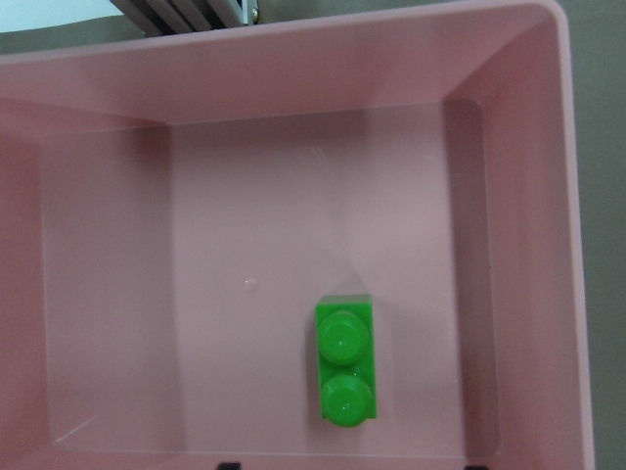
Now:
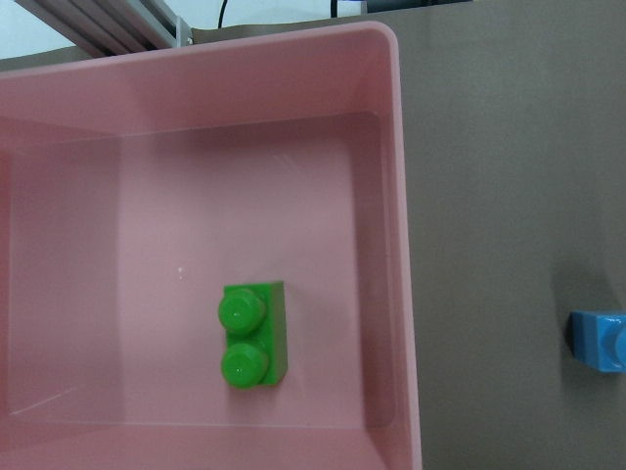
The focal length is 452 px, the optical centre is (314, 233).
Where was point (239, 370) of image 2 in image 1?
[345, 408]
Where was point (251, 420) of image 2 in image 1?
[335, 448]
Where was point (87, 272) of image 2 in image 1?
[137, 283]
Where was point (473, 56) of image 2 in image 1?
[592, 35]
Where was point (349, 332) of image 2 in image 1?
[447, 351]
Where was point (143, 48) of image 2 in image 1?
[204, 19]
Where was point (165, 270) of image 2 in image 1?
[230, 281]
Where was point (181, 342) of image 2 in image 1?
[251, 362]
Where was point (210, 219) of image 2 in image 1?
[282, 223]
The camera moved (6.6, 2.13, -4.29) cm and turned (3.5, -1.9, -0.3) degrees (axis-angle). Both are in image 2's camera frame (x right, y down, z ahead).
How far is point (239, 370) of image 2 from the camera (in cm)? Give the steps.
Match in image 1: (345, 408)
Lens distortion: small
Corrected for the turn = (345, 408) rotated by (-3.5, 1.9, 0.3) degrees = (360, 441)
Parallax in x = 360 - 239 = 121 px
Pixels from centre = 360 - 314 = 46 px
Depth = (focal length * move right - pixels from centre * move ahead) / parallax = (452 * 6.6 - 46 * (-4.29)) / 121 = (2983.2 - (-197.34)) / 121 = 3180.54 / 121 = 26.3 cm
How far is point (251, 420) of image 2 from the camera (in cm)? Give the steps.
Match in image 1: (335, 448)
Lens distortion: small
Corrected for the turn = (335, 448) rotated by (-3.5, 1.9, 0.3) degrees = (350, 484)
Parallax in x = 350 - 251 = 99 px
Pixels from centre = 350 - 314 = 36 px
Depth = (focal length * move right - pixels from centre * move ahead) / parallax = (452 * 6.6 - 36 * (-4.29)) / 99 = (2983.2 - (-154.44)) / 99 = 3137.64 / 99 = 31.7 cm
